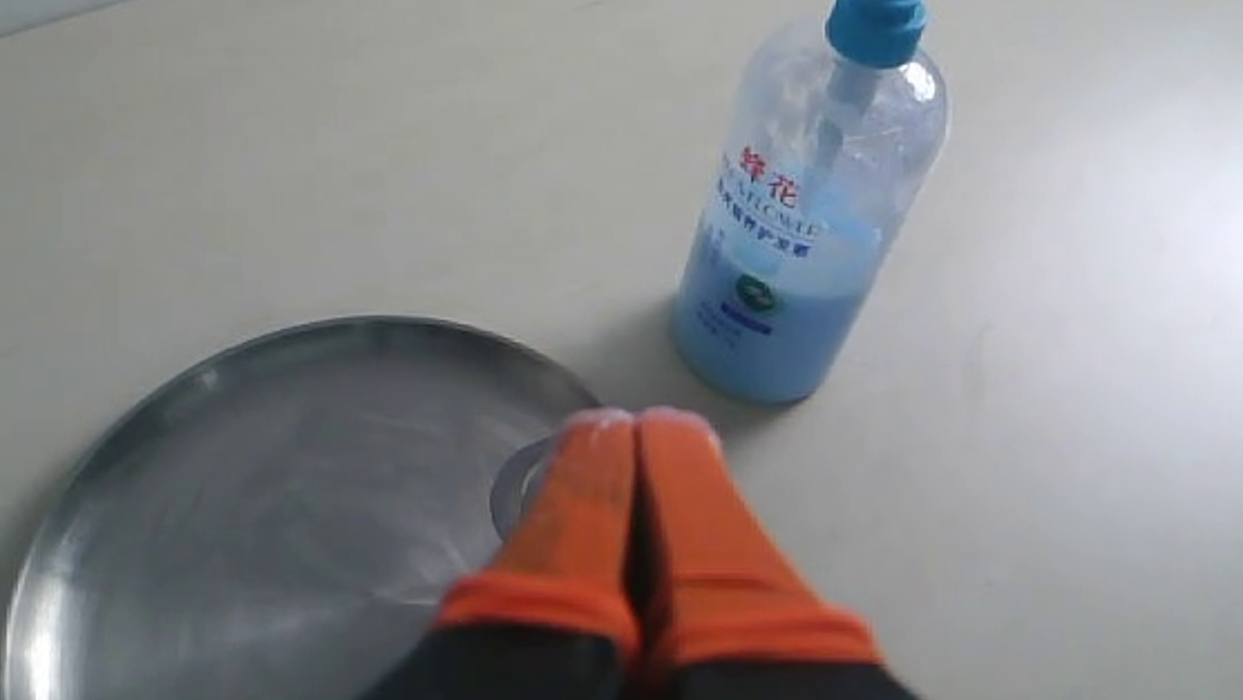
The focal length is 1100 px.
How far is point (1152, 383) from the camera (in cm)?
58.6
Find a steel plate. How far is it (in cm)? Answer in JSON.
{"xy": [251, 546], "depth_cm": 45.1}
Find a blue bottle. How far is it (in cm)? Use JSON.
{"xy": [839, 126], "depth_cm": 42.3}
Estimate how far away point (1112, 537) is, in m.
0.518
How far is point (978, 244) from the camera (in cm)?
63.5
